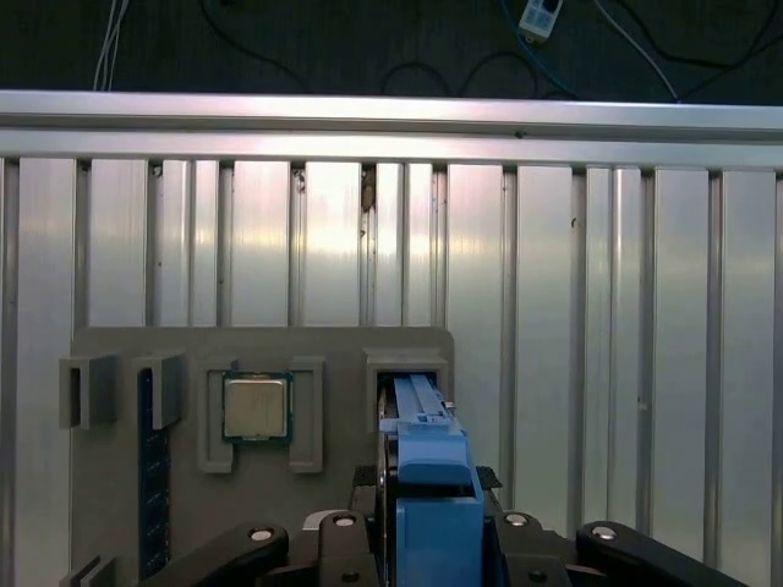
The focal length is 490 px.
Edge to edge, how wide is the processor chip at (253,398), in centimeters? 3.3 centimeters.
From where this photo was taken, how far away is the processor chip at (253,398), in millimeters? 250 millimeters.
